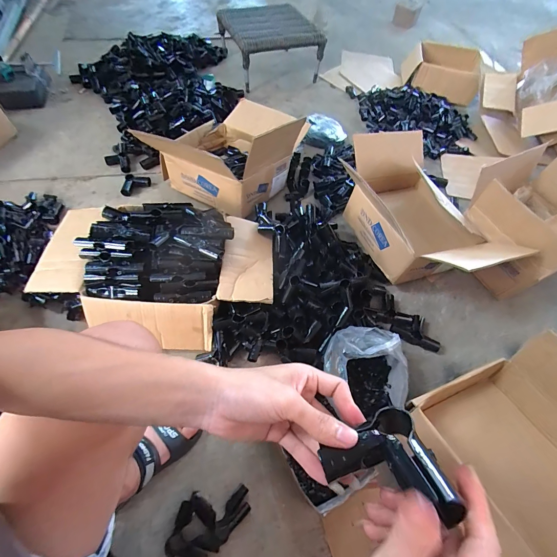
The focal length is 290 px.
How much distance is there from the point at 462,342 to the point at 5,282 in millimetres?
1295

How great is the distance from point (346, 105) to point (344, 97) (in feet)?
0.21

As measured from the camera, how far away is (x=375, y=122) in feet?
4.48

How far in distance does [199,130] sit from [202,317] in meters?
0.71

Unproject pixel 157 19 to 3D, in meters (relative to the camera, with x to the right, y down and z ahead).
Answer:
(-0.776, -1.663, 1.888)

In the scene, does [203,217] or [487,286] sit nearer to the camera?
[203,217]

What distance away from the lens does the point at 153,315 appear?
69.9 centimetres

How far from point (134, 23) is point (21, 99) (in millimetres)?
883

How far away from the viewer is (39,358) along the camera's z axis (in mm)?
261

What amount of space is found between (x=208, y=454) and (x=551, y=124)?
1.78m

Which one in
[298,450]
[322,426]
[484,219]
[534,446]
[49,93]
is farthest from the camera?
[49,93]

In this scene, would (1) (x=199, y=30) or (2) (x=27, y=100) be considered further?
(1) (x=199, y=30)

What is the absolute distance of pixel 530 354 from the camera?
63.2 centimetres

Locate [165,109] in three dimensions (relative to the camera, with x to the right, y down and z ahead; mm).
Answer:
(-424, -635, 1105)

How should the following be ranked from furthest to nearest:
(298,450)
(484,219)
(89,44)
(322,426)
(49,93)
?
(89,44), (49,93), (484,219), (298,450), (322,426)

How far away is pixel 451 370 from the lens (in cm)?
79.6

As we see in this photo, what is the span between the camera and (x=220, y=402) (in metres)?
0.25

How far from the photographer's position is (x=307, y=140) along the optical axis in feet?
3.76

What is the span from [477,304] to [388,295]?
0.29m

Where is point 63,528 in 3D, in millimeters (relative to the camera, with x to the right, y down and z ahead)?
(-258, 299, 353)

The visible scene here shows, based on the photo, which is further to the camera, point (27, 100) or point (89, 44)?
point (89, 44)

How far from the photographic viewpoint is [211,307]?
27.22 inches

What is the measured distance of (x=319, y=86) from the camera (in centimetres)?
153.5
